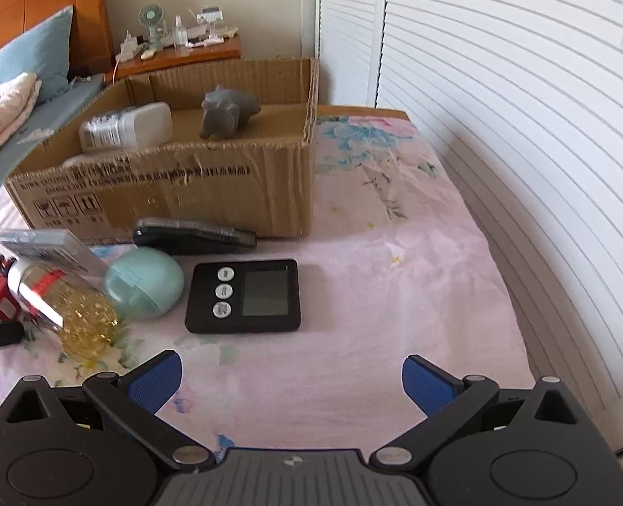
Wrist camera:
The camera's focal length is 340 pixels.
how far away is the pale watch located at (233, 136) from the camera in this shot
This image doesn't seem to have a pale watch in it.
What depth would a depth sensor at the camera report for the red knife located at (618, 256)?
This image doesn't seem to have a red knife in it.
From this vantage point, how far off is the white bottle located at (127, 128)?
It's roughly 27.2 cm from the lens.
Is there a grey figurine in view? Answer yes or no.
yes
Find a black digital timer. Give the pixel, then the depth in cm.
(244, 295), 20.4 cm
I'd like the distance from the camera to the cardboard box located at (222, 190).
Close to 21.0 cm.
